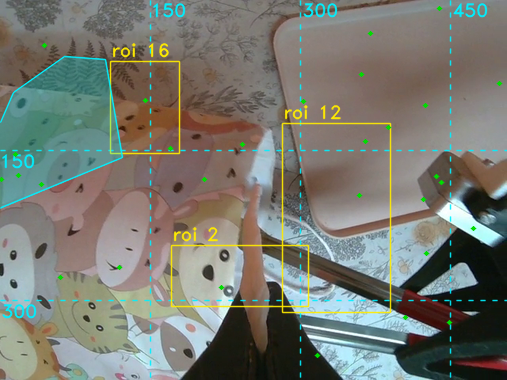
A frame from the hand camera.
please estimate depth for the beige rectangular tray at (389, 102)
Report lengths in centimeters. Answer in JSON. {"value_cm": 38.3}
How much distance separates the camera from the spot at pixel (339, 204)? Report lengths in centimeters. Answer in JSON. {"value_cm": 36.5}
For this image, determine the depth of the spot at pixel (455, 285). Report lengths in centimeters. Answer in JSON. {"value_cm": 37.4}
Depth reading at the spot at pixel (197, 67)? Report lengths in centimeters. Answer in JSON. {"value_cm": 36.5}
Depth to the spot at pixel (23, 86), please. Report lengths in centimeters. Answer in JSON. {"value_cm": 34.3}
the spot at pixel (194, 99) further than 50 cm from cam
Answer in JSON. {"value": false}
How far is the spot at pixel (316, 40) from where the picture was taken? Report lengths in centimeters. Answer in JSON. {"value_cm": 38.0}
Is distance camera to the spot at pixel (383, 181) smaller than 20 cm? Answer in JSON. {"value": false}
